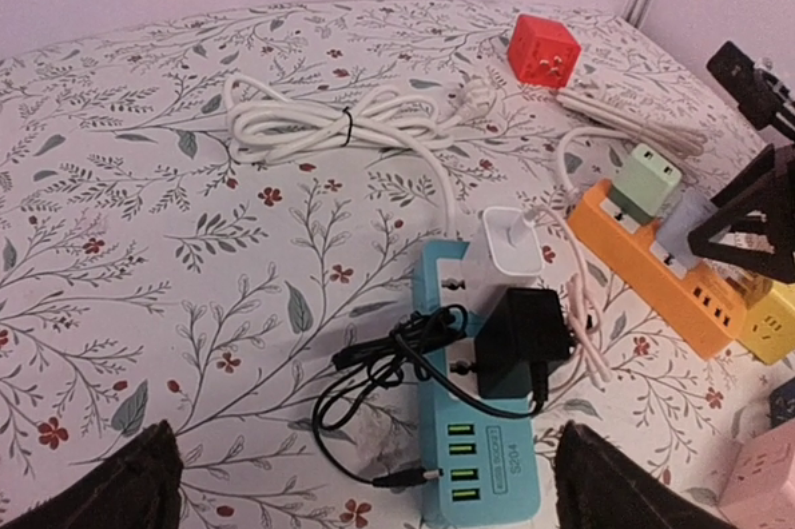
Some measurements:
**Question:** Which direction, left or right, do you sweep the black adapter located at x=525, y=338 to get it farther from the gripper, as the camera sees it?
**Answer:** Right

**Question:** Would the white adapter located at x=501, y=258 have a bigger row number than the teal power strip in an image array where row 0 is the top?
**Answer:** No

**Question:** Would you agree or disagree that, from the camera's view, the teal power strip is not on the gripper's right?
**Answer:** Disagree

